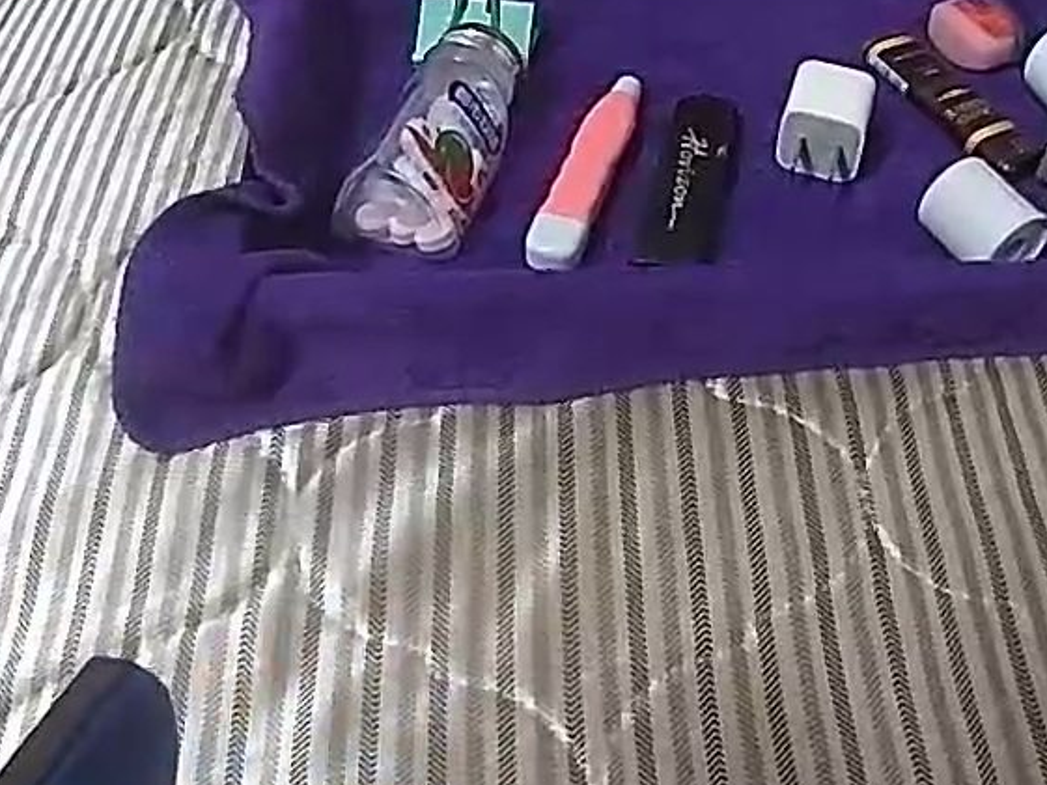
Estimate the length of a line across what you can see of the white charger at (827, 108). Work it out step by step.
Physical span ≈ 3.9 cm
Opposite edges: (815, 178), (835, 64)
Span in pixels = √((835 - 815)² + (178 - 64)²) = 116 px
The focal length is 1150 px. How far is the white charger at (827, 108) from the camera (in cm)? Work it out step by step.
Depth = focal length · physical span / span in pixels = 1150 · 3.9 / 116 = 38.7 cm
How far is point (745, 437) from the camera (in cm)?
31.2
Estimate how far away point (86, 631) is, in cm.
25.8
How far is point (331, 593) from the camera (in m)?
0.27
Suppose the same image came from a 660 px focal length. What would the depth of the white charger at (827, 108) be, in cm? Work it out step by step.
Depth = focal length · physical span / span in pixels = 660 · 3.9 / 116 = 22.2 cm
